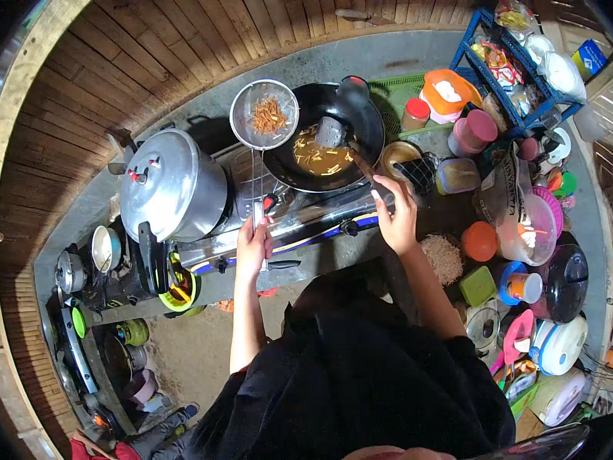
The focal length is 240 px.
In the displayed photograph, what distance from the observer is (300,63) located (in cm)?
58.2

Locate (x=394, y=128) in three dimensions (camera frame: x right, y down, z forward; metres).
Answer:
(0.308, -0.361, 0.740)

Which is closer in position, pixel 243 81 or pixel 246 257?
pixel 246 257

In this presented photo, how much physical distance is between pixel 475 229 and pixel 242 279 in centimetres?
68.5

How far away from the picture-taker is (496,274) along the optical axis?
549mm

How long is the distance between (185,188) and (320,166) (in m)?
0.350

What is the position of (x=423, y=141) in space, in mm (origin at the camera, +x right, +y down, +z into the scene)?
(409, -315, 715)

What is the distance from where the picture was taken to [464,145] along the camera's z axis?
2.032ft

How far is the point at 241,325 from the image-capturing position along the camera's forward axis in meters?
0.383

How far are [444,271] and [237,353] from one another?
622mm

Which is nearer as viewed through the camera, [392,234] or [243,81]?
[392,234]

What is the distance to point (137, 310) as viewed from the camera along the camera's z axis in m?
0.853

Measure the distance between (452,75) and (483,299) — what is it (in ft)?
2.458

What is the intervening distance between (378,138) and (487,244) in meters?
0.476

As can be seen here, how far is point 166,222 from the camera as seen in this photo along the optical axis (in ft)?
1.548

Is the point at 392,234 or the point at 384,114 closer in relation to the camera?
the point at 392,234

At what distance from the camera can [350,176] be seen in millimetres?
636

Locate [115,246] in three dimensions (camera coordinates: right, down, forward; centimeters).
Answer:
(-77.9, 5.9, 72.0)

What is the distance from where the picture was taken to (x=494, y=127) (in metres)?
0.508

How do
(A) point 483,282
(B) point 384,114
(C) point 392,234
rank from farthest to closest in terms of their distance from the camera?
(B) point 384,114, (A) point 483,282, (C) point 392,234

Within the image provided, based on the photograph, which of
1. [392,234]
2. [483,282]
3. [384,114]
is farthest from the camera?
[384,114]

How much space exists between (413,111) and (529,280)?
633 mm

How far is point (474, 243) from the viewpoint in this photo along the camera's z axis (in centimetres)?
59.4
